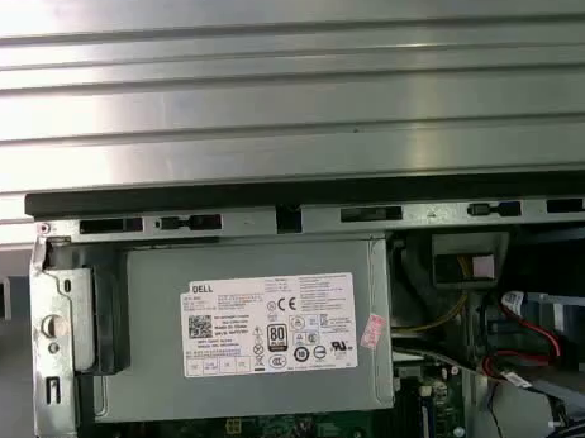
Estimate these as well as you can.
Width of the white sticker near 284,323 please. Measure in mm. 42 millimeters.
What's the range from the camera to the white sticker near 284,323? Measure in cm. 22.3 centimeters.
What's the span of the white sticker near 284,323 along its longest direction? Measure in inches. 3.0 inches.
